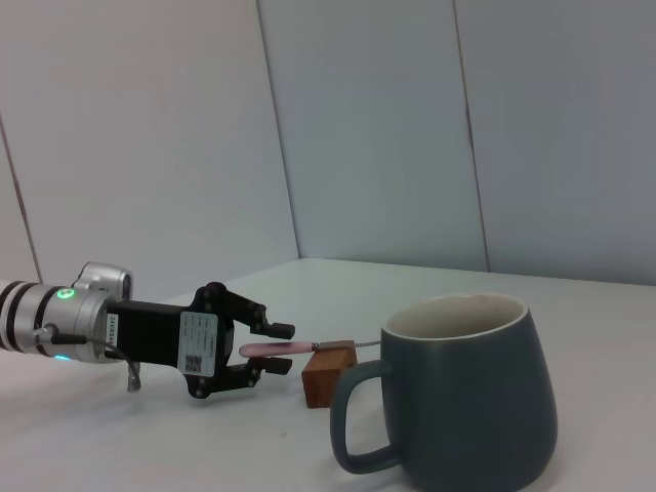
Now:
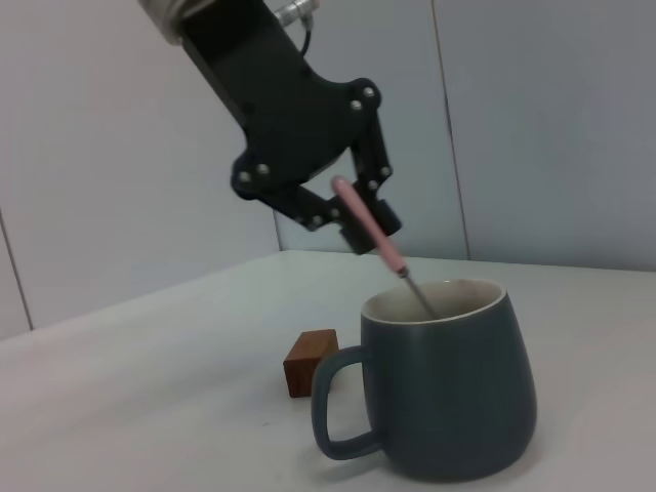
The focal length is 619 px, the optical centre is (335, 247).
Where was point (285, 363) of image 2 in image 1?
[303, 373]
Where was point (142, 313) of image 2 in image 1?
hidden
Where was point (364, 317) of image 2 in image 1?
[384, 331]
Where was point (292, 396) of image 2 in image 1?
[310, 407]
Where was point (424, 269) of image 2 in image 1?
[445, 280]
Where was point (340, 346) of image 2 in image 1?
[359, 360]
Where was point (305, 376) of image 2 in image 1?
[324, 388]
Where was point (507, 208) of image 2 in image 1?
[529, 221]
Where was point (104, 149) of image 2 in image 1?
[128, 156]
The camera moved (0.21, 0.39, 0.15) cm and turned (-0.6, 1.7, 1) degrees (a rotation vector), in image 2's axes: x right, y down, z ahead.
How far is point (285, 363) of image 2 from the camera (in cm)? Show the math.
Same point in image 1: (303, 373)
Lens distortion: small
Corrected for the turn = (303, 373) rotated by (0.6, -1.7, -1) degrees = (287, 367)
Disparity in y = 367 - 363 = 4 px, too small to triangulate
Estimated depth ~ 48.0 cm
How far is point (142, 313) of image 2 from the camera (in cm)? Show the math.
Same point in image 1: hidden, so can't triangulate
Estimated depth ~ 84.0 cm
